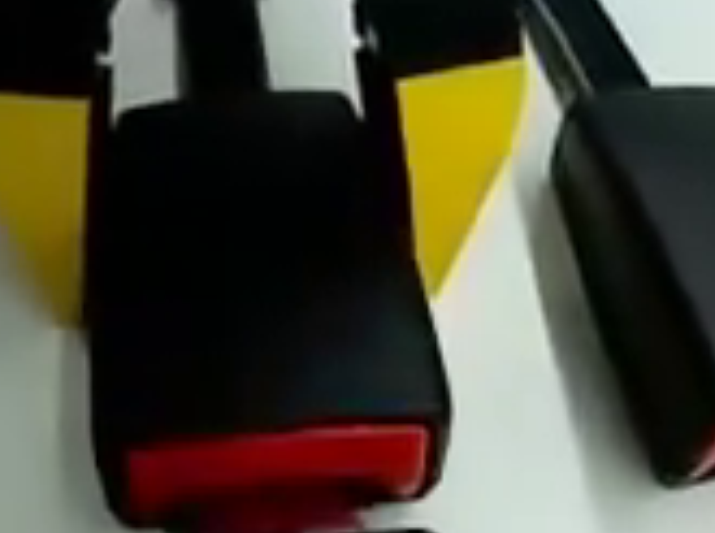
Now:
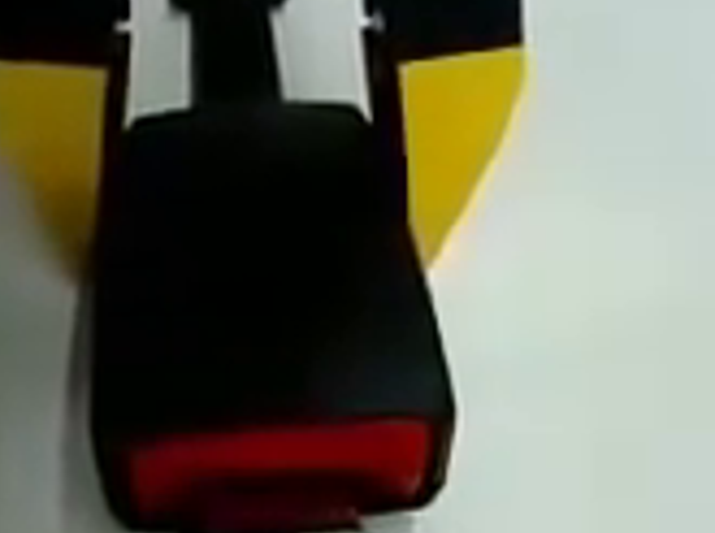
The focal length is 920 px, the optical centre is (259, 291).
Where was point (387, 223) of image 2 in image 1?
moved
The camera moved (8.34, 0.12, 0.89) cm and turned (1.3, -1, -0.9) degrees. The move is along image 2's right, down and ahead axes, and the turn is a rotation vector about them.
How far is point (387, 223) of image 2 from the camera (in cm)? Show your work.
Same point in image 1: it moved, so can't triangulate
Depth by eye ~ 14.5 cm
